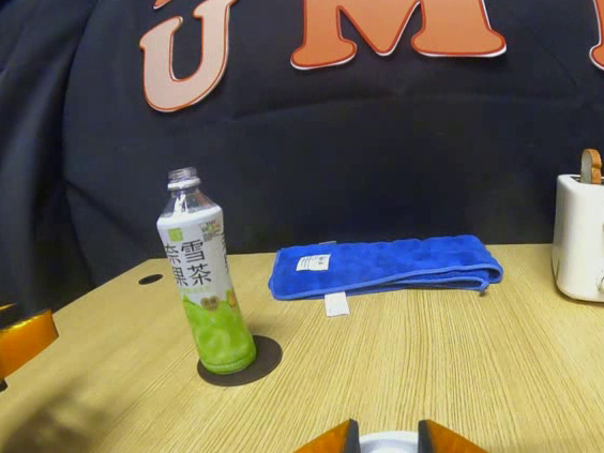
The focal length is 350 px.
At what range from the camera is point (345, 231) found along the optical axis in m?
0.711

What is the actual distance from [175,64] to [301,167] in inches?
16.64

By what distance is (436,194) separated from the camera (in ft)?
2.075

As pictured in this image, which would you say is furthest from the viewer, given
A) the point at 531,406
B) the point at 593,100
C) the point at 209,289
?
the point at 593,100

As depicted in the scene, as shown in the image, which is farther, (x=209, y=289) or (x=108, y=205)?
(x=108, y=205)

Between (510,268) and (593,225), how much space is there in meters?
0.218

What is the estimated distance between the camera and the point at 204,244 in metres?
0.306

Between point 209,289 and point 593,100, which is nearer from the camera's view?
point 209,289

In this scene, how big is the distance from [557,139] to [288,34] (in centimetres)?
57.5

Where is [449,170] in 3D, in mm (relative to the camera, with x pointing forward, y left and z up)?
(609, -273, 128)

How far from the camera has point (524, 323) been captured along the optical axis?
33.0cm

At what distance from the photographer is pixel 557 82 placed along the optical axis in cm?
46.8

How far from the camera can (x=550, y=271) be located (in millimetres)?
468

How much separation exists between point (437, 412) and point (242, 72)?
722 mm

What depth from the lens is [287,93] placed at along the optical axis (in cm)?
64.3

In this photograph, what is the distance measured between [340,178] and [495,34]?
0.454 metres

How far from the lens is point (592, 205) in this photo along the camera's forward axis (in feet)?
1.043

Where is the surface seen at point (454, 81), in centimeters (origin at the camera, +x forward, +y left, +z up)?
(54.8, -26.1, 31.9)

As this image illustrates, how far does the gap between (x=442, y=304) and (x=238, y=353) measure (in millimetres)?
279

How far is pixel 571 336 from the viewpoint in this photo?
0.900 ft

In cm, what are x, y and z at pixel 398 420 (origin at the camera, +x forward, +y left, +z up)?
(21.8, -6.8, -16.8)

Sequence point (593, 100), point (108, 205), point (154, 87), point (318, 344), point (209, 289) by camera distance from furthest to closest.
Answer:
point (108, 205)
point (154, 87)
point (593, 100)
point (318, 344)
point (209, 289)

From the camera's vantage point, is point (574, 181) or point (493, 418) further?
point (574, 181)
